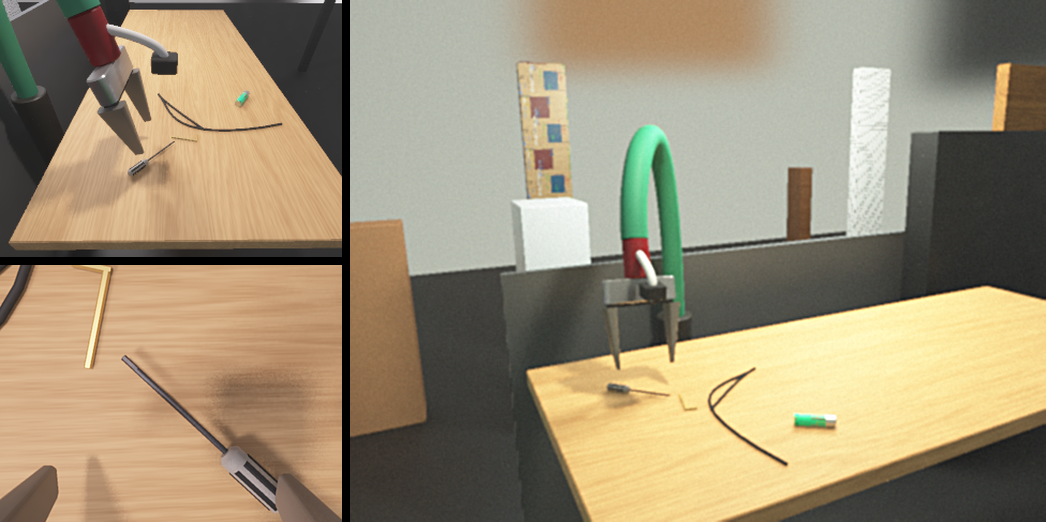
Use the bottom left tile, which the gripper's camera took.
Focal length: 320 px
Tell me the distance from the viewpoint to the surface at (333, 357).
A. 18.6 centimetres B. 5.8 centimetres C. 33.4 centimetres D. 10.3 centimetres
A
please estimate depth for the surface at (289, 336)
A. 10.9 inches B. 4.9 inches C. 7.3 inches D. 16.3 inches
C
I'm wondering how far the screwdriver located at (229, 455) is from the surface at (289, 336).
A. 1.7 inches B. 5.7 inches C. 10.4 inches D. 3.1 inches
D
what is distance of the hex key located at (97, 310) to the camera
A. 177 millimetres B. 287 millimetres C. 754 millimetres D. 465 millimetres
A
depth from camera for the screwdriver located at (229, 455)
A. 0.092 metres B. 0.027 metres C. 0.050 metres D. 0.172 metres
D
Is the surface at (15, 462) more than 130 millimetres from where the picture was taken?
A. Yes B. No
A
